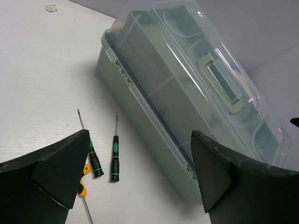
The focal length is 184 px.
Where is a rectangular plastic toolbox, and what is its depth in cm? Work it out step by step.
Location: (133, 116)
Endpoints: (137, 131), (239, 63)
Span in the image = √((239 - 137)² + (131 - 63)²) = 123 px
Real span ≈ 26.5 cm
Depth = focal length × real span / span in the image = 184 × 26.5 / 123 = 39.6 cm
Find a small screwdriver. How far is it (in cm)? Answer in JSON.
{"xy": [114, 161], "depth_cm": 38.1}
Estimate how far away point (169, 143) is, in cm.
34.6
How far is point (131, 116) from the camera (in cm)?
42.9
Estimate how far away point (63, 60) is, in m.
0.416
